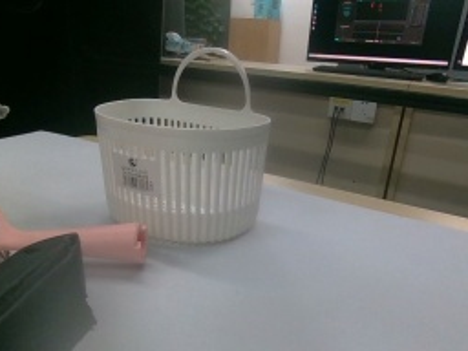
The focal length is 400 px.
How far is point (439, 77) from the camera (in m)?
1.517
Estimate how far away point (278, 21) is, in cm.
416.2
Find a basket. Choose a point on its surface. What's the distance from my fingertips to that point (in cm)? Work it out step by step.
Where the fingertips would meet: pixel (273, 241), depth ≈ 11.2 cm
Basket: pixel (181, 150), depth ≈ 29.9 cm
Ahead = object depth − fingertip depth = 29.9 − 11.2 = 18.7 cm
Right of the fingertips ≈ -5.4 cm
Down from the fingertips ≈ -5.7 cm
Total distance = √(ahead² + right² + down²) = √(18.7² + (-5.4)² + (-5.7)²) = 20.3 cm
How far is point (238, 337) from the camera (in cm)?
23.9
